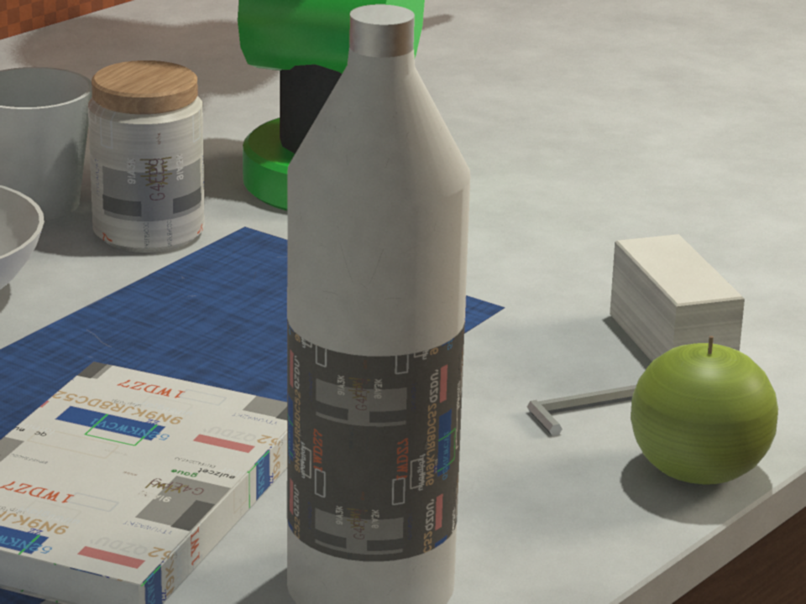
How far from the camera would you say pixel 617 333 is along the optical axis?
1.44 m

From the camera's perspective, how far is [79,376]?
4.300 feet

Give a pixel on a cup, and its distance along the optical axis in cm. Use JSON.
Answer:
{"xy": [44, 135], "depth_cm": 154.4}

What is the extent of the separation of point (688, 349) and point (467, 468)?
0.14 meters

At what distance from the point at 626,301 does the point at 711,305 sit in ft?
0.28

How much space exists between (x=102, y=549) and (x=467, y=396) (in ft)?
0.98

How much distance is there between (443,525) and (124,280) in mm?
449

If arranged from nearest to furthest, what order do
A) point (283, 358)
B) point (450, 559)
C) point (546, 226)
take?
point (450, 559) → point (283, 358) → point (546, 226)

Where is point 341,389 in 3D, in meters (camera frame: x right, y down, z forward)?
(-0.030, 0.042, 1.064)

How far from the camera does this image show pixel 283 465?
4.132 ft

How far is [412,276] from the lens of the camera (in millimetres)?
1039

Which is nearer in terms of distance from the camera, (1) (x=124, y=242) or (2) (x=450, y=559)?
(2) (x=450, y=559)

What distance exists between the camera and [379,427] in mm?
1069

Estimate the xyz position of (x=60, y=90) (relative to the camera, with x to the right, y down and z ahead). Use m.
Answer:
(-0.250, -0.155, 1.608)

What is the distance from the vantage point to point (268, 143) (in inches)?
64.25

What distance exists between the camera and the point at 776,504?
1.26 m

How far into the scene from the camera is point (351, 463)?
1.08 m

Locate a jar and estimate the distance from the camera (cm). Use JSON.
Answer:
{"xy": [146, 156], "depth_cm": 149.8}

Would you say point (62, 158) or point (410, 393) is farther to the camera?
point (62, 158)
